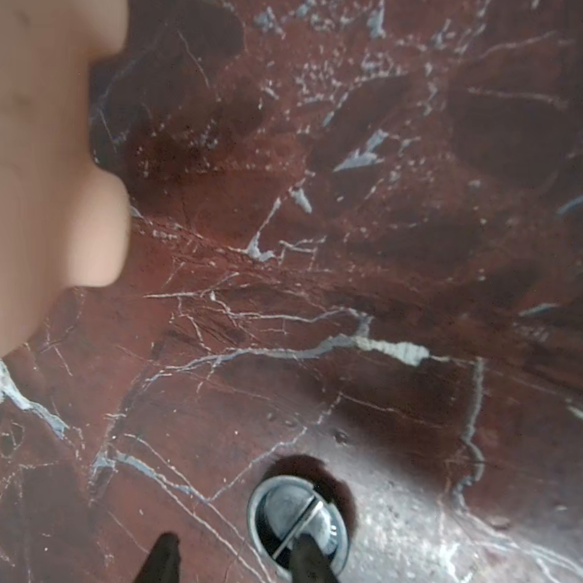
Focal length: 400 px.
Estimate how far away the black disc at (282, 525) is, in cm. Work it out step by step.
Real size ≈ 3.5 cm
Edge pixels: (249, 527), (345, 523)
Size in the image = √((345 - 249)² + (527 - 523)²) = 96 px
Distance from the camera = focal length × real size / size in the image = 400 × 3.5 / 96 = 14.6 cm
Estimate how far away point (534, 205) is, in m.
0.105
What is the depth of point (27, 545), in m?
0.216
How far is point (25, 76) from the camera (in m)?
0.071
